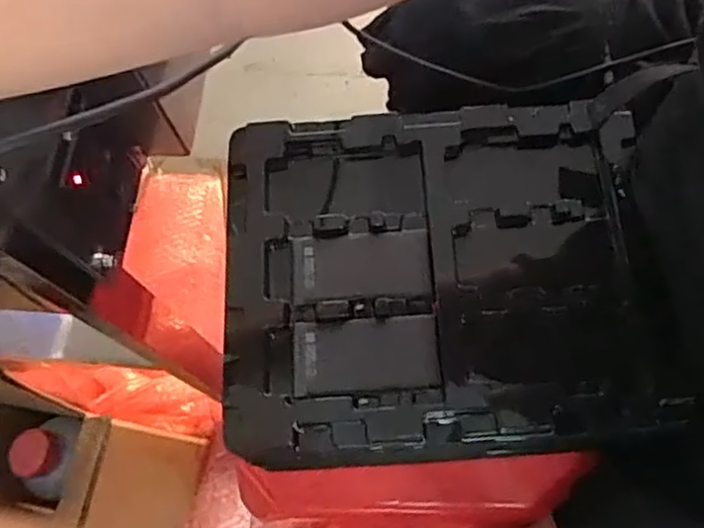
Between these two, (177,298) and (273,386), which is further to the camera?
(177,298)

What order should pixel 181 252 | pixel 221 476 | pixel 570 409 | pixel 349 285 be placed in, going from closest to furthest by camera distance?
pixel 570 409
pixel 349 285
pixel 221 476
pixel 181 252

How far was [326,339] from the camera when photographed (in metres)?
0.399

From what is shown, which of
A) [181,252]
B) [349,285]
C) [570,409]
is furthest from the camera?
[181,252]

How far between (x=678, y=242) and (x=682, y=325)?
55 mm

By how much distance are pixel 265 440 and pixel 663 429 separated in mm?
227

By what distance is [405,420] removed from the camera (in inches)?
14.81

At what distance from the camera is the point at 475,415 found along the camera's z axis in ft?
1.237

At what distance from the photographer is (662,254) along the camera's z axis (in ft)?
1.379

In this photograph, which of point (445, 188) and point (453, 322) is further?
point (445, 188)

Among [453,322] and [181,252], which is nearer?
[453,322]

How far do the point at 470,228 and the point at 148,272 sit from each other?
2.414ft

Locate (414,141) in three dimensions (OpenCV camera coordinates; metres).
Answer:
(0.043, -0.083, 0.450)

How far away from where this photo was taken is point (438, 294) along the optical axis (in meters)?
0.407

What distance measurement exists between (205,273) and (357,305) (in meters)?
0.695

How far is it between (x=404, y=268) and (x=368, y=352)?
5.9 cm

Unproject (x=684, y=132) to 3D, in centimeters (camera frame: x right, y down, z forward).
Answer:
(21.8, -8.6, 42.2)

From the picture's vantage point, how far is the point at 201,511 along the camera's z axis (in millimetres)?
913

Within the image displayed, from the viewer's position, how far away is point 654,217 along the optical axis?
425 millimetres

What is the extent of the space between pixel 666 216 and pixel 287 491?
32.6 centimetres

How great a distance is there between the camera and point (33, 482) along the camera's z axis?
70.7cm

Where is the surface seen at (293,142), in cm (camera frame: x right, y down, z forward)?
(-4.0, -8.2, 45.2)

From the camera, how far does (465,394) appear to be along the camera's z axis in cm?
38.0
